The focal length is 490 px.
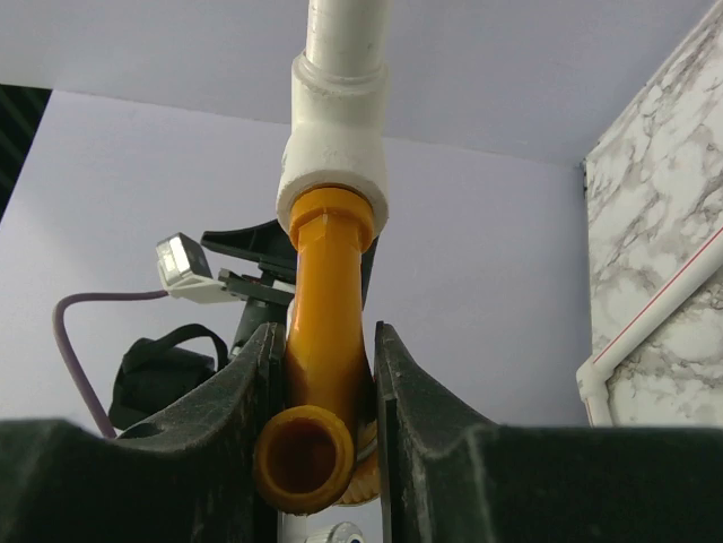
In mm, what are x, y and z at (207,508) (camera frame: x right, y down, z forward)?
(-19, 29, 59)

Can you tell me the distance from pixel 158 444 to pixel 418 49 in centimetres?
71.2

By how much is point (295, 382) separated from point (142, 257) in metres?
0.716

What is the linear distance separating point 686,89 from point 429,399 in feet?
2.176

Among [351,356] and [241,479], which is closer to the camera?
[241,479]

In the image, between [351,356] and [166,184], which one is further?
[166,184]

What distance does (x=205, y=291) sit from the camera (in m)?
0.405

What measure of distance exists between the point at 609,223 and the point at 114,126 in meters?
0.817

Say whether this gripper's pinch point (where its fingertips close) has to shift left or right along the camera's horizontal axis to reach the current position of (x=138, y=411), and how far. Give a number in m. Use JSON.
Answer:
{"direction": "left", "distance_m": 0.157}

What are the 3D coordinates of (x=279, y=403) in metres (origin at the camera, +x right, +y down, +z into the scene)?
(-0.019, 0.030, 0.110)

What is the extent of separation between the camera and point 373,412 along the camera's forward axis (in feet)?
0.418

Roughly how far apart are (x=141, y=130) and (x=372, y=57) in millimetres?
792

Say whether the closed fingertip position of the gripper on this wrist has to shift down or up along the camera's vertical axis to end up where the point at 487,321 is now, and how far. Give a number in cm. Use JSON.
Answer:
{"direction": "down", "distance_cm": 5.8}

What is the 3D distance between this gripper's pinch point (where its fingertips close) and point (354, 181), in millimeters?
52

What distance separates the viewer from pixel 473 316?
76.8cm

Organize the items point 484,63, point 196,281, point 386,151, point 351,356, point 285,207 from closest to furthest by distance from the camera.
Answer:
point 351,356 → point 285,207 → point 196,281 → point 484,63 → point 386,151

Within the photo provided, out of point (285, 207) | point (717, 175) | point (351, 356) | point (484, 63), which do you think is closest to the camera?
point (351, 356)

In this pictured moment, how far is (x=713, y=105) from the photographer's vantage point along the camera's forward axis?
0.532 metres

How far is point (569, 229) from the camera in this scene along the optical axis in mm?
837

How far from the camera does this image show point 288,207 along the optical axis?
171 mm

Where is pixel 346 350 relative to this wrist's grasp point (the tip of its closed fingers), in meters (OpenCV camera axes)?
(0.004, 0.001, -0.022)

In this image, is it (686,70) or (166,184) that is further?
(166,184)

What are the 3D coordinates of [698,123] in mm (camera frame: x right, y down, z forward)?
(378, -166, 552)

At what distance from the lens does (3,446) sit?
0.033 m

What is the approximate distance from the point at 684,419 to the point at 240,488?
22.17 inches

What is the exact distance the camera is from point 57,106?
2.763 ft

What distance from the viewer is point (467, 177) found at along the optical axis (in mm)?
858
